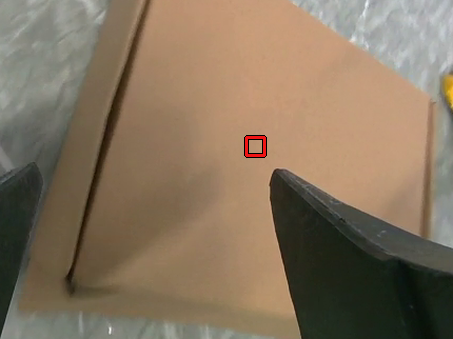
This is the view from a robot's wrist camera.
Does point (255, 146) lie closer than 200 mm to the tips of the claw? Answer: yes
